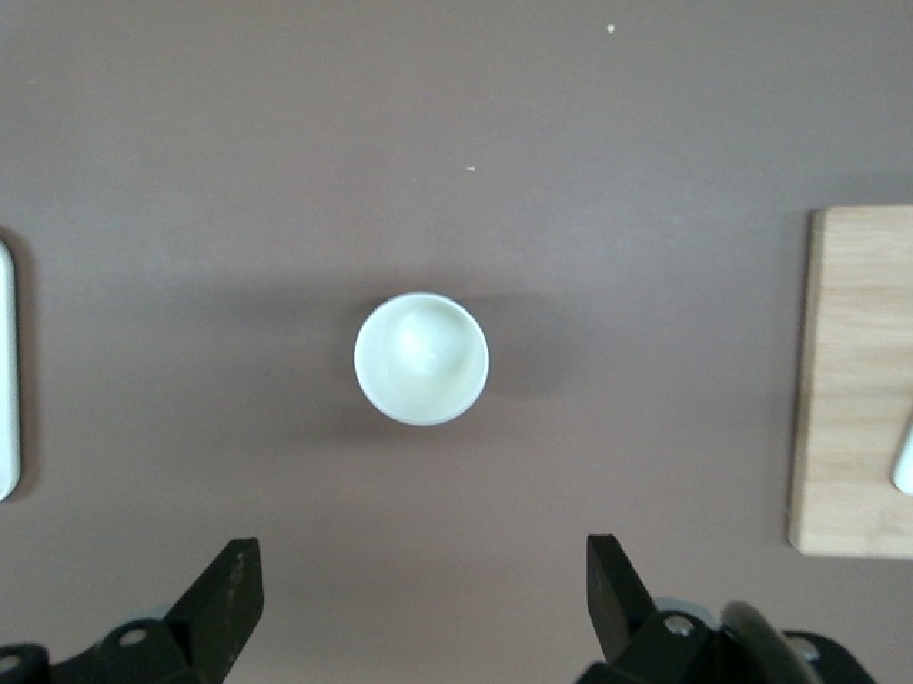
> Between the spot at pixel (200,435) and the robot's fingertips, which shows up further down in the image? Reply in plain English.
In the image, the robot's fingertips appear further down.
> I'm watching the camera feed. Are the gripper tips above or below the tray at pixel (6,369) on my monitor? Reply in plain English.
In the photo, the gripper tips are below the tray at pixel (6,369).
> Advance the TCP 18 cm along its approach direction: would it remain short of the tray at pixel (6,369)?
yes
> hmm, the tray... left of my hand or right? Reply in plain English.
Left, judging by the image.
